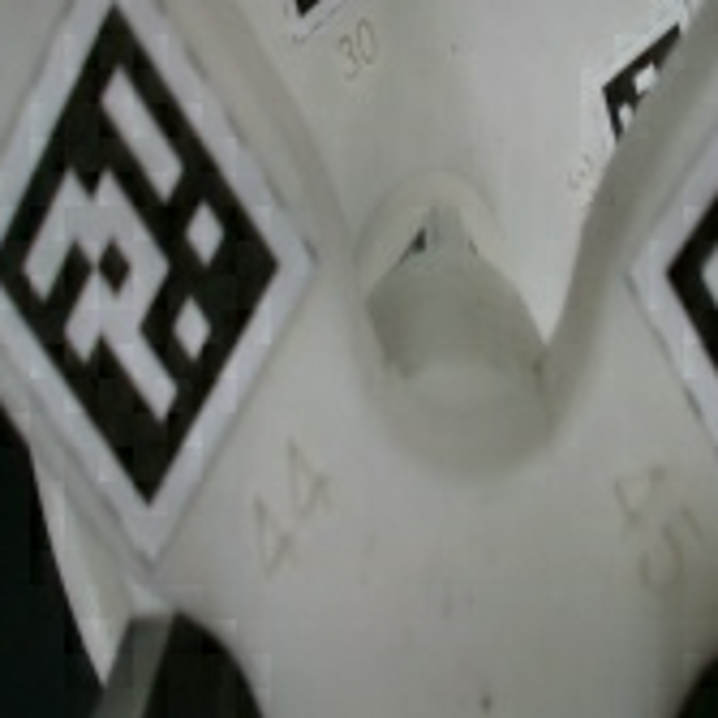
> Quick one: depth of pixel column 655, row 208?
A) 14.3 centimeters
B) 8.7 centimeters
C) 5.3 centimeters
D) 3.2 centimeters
C
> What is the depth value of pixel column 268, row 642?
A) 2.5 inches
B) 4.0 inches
A
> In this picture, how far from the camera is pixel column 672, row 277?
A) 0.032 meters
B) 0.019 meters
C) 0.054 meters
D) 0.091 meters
C
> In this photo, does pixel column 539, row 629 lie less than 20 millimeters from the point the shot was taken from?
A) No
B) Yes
A
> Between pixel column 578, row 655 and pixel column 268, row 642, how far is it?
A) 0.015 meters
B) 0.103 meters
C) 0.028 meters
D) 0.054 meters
C
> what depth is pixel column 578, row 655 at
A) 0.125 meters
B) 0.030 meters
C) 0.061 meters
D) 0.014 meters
C
